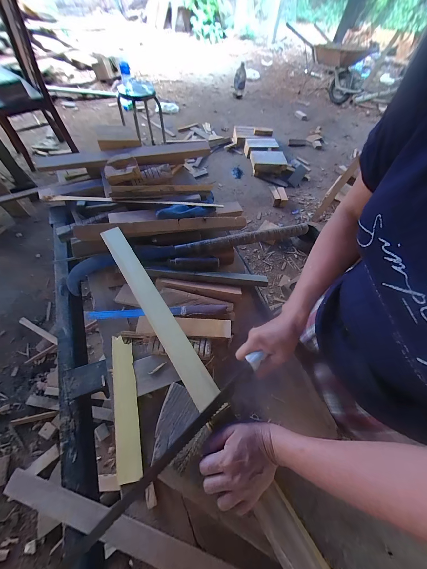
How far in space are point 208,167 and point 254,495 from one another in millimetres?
2202

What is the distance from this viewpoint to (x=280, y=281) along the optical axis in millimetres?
1418

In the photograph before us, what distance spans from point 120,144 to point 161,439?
89.4 cm

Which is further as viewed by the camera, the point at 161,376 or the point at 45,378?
the point at 45,378

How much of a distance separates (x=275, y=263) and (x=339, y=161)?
1651mm

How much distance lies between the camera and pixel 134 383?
1.422 ft

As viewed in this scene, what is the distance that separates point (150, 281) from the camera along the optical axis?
0.471 metres

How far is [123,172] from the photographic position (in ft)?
2.166

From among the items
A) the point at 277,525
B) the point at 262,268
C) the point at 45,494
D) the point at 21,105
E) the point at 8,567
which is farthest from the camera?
the point at 21,105

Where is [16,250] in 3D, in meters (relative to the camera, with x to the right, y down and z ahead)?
(-1.308, -0.227, 1.411)

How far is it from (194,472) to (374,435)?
0.319 metres

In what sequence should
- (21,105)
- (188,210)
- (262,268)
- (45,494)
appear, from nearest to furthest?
(45,494), (188,210), (262,268), (21,105)

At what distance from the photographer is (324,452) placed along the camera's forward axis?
0.258m

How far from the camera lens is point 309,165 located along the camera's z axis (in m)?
2.117

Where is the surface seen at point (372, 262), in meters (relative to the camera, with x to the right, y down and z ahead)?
(0.162, -0.023, 0.218)

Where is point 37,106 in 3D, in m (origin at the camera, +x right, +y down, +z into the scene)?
(-1.492, -1.506, 1.802)

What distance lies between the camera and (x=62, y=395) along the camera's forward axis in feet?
1.446

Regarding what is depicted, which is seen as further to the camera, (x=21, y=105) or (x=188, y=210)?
(x=21, y=105)

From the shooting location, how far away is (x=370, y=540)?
12.13 inches

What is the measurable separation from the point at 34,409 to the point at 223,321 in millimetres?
1079

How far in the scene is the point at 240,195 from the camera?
1.830m

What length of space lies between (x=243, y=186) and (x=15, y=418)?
2.089m

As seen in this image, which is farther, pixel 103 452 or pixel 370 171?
pixel 103 452
